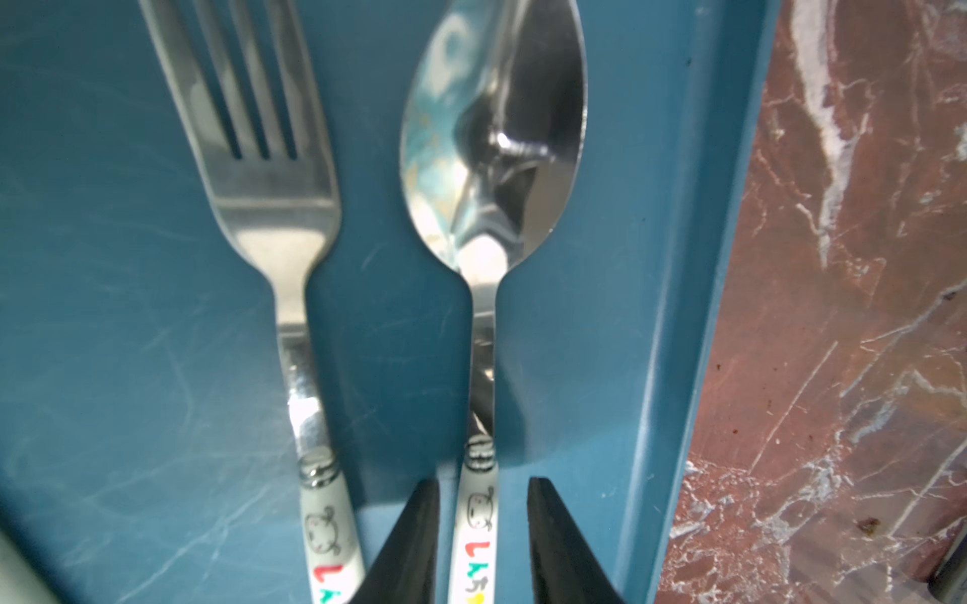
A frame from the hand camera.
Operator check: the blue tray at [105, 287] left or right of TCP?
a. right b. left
b.
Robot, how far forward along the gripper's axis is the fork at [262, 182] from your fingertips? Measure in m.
0.006 meters
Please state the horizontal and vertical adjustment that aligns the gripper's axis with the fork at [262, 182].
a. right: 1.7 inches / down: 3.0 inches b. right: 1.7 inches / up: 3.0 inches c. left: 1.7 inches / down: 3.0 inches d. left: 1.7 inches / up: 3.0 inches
d.
